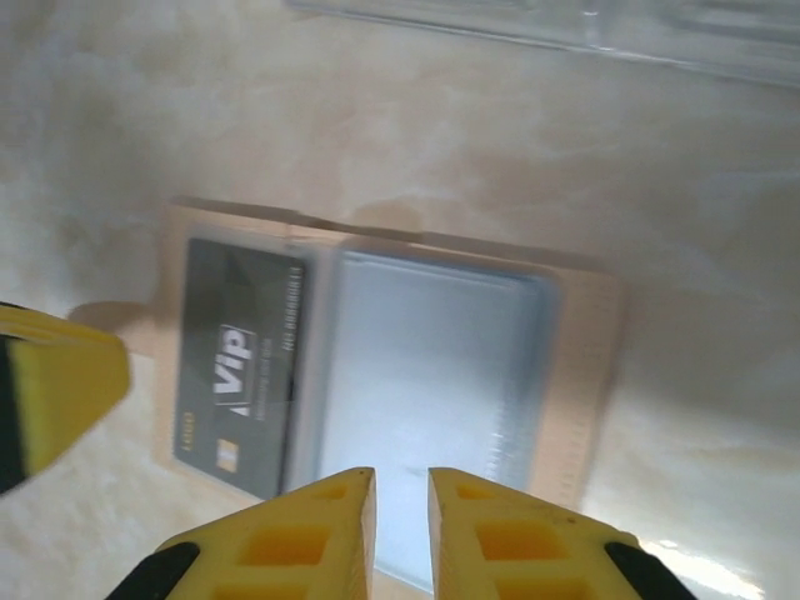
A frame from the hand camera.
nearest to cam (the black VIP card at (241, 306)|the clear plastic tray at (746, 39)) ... the clear plastic tray
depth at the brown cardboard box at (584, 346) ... 5.0 inches
